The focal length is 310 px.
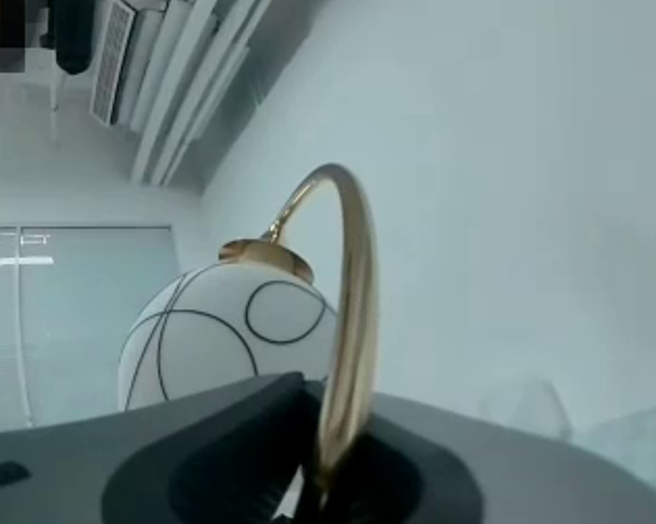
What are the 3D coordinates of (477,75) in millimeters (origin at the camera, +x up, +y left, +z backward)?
(602, -509, -885)

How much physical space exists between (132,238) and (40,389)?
1188 millimetres

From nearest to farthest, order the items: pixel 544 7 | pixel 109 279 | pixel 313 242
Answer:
pixel 544 7, pixel 313 242, pixel 109 279

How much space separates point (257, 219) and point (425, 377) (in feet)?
4.202

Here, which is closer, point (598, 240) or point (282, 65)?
point (598, 240)

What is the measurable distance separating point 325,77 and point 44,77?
7.483 ft

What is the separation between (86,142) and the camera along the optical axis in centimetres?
197.5

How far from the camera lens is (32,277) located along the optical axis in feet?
5.033

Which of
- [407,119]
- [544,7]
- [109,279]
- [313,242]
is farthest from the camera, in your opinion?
[109,279]

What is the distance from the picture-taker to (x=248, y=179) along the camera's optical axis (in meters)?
1.928

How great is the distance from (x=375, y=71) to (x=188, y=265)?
1849mm

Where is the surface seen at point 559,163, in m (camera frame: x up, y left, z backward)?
(0.261, -0.659, -0.760)

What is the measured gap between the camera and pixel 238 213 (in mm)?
2042

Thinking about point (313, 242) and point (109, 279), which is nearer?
point (313, 242)

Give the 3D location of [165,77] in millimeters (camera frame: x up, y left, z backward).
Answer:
(1035, 921, -1461)

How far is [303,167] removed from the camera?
5.057 ft

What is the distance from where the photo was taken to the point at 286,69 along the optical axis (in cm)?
159.6

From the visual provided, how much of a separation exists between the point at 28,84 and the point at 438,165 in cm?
306.0

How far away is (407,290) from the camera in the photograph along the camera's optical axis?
1.161 meters

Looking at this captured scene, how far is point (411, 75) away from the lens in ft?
3.474

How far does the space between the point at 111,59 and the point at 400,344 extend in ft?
6.827

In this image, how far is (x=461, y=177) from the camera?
0.978 m

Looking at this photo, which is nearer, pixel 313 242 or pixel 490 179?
pixel 490 179
